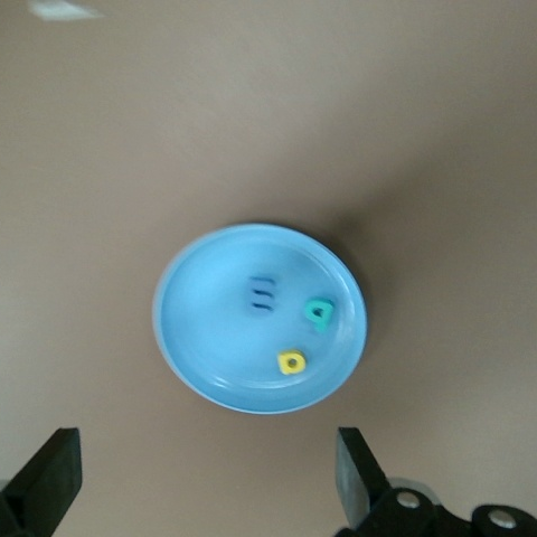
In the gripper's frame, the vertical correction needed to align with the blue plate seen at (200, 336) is 2.4 cm down.
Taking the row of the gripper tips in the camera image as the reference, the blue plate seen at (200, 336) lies above it.
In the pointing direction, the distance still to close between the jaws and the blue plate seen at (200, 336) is 26.9 cm.
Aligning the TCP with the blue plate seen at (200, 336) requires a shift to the left.
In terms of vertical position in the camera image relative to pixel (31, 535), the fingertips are further up.
